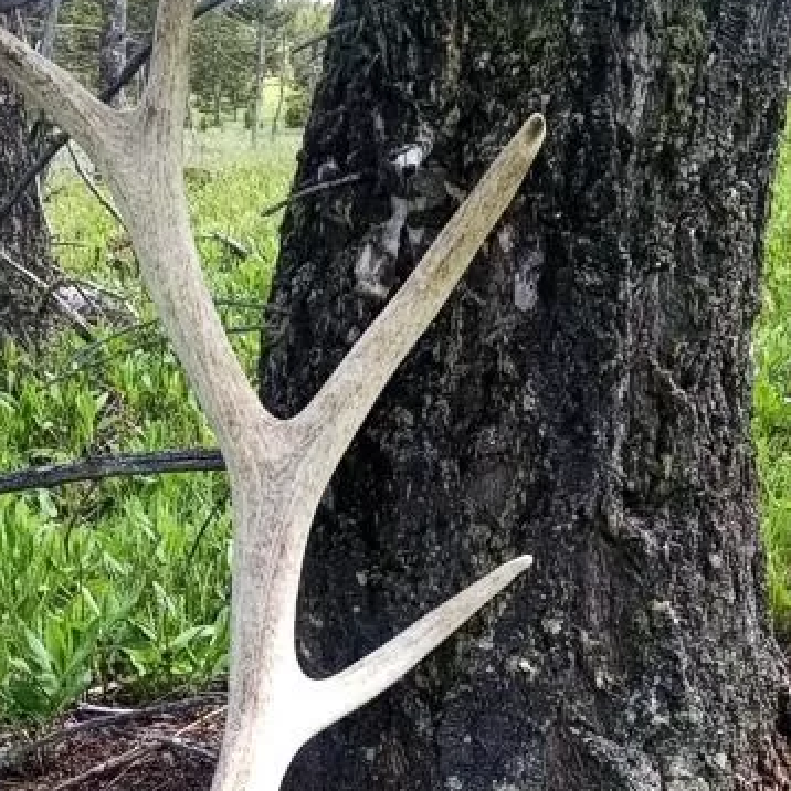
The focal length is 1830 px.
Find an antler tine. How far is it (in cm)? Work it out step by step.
Position in the image: (412, 308)
Edges: (314, 476), (540, 118)
Size in the image = sqrt((540 - 314)^2 + (476 - 118)^2) = 423 px
Physical size: about 29.7 cm
Distance from the camera = focal length * physical size / size in the image = 1830 * 29.7 / 423 = 128.5 cm
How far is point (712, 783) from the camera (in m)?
1.468
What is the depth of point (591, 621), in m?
1.408
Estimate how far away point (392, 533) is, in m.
1.408
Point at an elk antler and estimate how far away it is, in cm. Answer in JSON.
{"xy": [266, 659], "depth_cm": 129.0}
